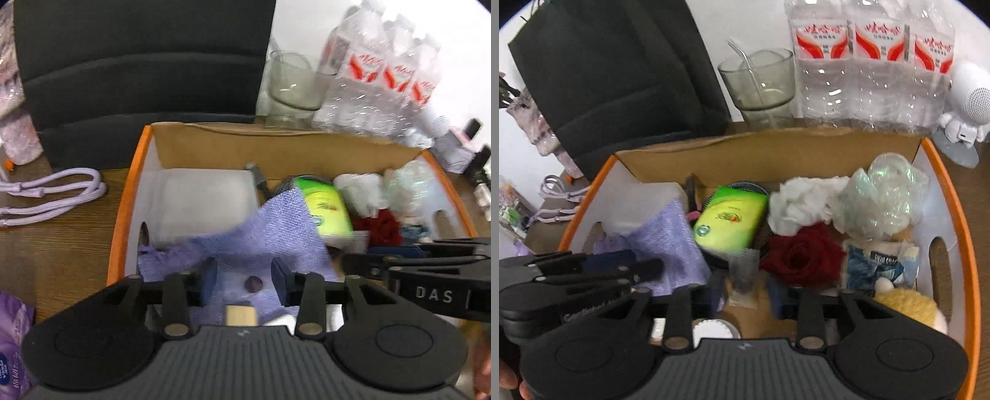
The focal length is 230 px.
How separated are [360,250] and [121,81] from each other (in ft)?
0.867

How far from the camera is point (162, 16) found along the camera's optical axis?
12.6 cm

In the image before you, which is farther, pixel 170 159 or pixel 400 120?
pixel 400 120

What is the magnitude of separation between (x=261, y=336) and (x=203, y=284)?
4.4 centimetres

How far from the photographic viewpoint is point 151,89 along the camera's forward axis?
0.177 meters

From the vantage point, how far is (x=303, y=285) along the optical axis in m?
0.096

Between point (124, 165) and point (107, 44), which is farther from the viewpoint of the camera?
point (124, 165)

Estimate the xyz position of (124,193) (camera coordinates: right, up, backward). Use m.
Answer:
(-0.077, 0.008, -0.133)

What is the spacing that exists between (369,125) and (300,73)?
151 mm

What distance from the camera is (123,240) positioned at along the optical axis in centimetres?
11.4

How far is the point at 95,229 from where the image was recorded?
0.185 metres

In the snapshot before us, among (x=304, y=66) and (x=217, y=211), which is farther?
(x=304, y=66)

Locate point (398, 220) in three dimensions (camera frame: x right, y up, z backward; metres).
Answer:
(0.173, -0.016, -0.216)

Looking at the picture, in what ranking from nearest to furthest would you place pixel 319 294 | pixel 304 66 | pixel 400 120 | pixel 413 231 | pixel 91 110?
1. pixel 319 294
2. pixel 91 110
3. pixel 413 231
4. pixel 304 66
5. pixel 400 120

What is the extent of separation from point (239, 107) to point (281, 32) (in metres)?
0.142

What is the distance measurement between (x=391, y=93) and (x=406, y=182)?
0.479 feet

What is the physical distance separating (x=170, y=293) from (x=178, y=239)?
0.076 m

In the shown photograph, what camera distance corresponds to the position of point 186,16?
13.1cm

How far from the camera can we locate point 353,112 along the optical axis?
294mm

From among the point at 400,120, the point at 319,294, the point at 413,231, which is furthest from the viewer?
the point at 400,120

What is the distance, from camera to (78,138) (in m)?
0.194

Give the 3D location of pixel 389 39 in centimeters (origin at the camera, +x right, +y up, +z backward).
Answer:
(20.1, 23.1, -20.6)

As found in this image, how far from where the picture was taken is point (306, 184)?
21.6 cm
